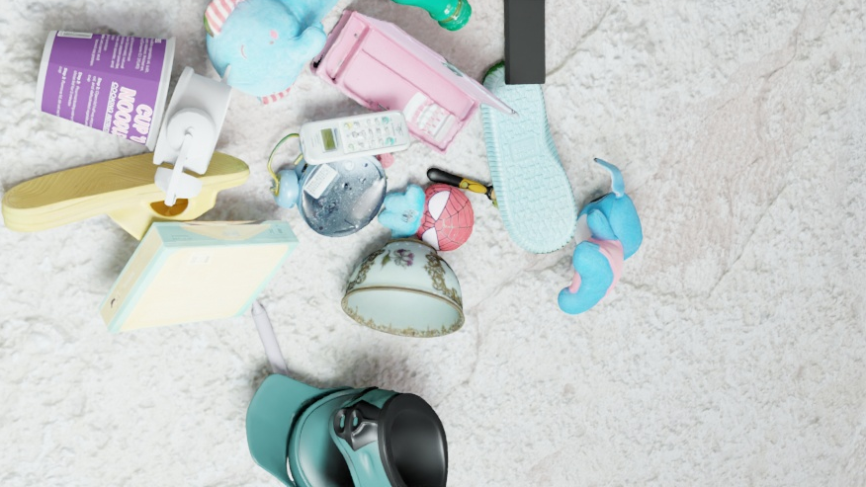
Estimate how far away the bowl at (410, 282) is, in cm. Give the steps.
Edge pixels: (341, 299), (462, 298)
Physical span across the line of sight ≈ 15.8 cm
Apparent span = √((462 − 341)² + (299 − 298)²) = 121 px
Focal length ≈ 910 px
Depth = focal length × physical span / apparent span = 910 × 15.8 / 121 = 118.8 cm
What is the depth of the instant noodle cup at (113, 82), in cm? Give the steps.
Edge pixels: (36, 88), (169, 88)
Physical span across the line of sight ≈ 13.7 cm
Apparent span = 169 − 36 = 133 px
Depth = focal length × physical span / apparent span = 910 × 13.7 / 133 = 93.7 cm
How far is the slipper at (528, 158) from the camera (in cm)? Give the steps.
Edge pixels: (498, 62), (550, 252)
Physical span across the line of sight ≈ 26.8 cm
Apparent span = √((550 − 498)² + (252 − 62)²) = 197 px
Depth = focal length × physical span / apparent span = 910 × 26.8 / 197 = 123.8 cm
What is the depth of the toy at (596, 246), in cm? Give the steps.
Edge pixels: (614, 164), (574, 314)
Physical span across the line of sight ≈ 22.2 cm
Apparent span = √((614 − 574)² + (314 − 164)²) = 155 px
Depth = focal length × physical span / apparent span = 910 × 22.2 / 155 = 130.3 cm
